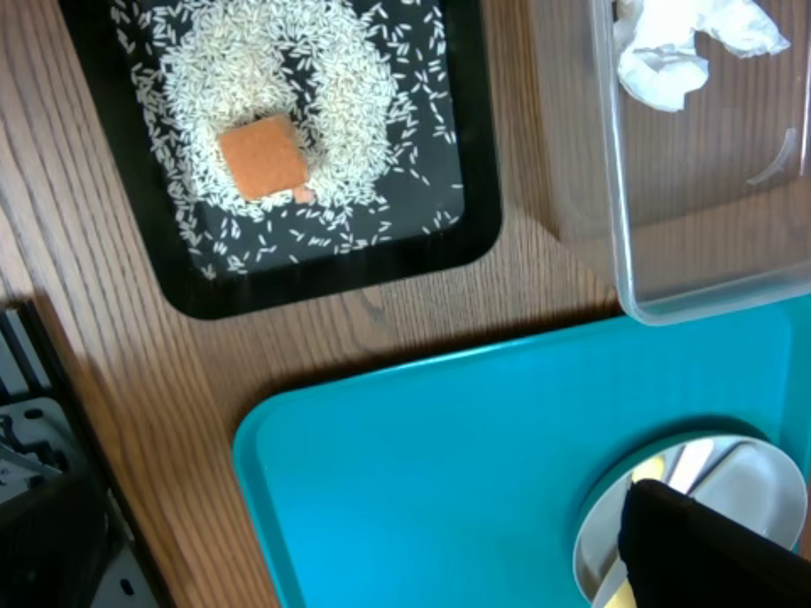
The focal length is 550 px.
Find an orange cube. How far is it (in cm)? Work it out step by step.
Location: (266, 161)
Opposite edges: (252, 124), (275, 192)
Apparent size = √((275 − 252)² + (192 − 124)²) = 72 px
True size ≈ 3.5 cm
Depth = focal length × true size ÷ apparent size = 550 × 3.5 ÷ 72 = 26.7 cm
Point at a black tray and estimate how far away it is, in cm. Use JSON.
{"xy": [235, 294], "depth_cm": 32.5}
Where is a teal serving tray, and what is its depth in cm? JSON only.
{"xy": [419, 466], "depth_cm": 39.4}
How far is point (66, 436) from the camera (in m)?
0.33
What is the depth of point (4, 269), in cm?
31.7
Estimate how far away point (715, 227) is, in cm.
35.1
